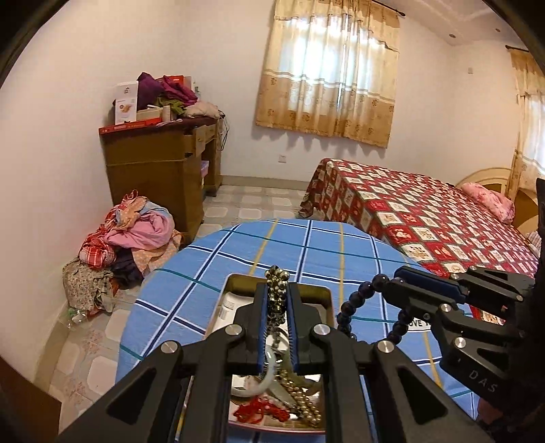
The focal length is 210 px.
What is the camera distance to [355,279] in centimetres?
36.0

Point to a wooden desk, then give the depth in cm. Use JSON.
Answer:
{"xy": [159, 177], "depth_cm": 104.1}

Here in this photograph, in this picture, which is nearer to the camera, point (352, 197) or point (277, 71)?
point (352, 197)

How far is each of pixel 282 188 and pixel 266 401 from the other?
2309 millimetres

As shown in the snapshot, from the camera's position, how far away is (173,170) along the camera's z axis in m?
1.029

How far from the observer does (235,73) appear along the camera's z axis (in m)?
1.608

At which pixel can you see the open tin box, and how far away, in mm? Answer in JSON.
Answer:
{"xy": [314, 290], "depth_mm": 290}

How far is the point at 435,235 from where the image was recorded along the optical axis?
0.551 meters

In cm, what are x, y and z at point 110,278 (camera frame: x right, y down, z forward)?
(-87.4, 23.1, 84.7)

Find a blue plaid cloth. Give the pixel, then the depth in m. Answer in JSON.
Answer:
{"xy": [306, 245], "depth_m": 0.429}

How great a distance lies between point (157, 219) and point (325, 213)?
0.989 meters

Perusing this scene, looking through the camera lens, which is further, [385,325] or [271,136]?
[271,136]

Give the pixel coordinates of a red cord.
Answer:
(258, 411)

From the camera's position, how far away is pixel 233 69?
157.7 centimetres

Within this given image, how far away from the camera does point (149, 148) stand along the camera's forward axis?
0.942 metres

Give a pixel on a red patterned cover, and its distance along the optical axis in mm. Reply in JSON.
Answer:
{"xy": [425, 218], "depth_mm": 662}

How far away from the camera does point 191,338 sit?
0.230m

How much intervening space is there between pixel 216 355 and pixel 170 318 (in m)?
0.233

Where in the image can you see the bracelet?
(354, 308)

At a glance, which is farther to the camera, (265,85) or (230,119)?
(230,119)

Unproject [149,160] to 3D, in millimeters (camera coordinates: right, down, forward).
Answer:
(-712, -422, 977)

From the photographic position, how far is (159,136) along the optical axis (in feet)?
2.997

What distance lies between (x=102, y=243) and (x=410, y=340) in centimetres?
125.2
